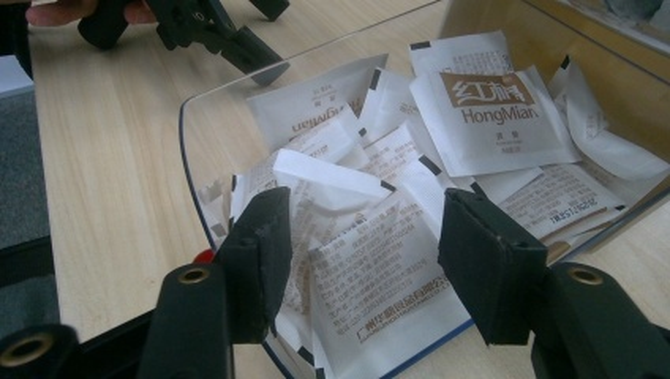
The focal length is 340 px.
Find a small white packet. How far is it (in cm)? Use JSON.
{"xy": [463, 54], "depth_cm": 16.2}
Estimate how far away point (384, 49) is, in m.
0.160
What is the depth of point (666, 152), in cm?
12.5
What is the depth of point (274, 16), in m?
0.291
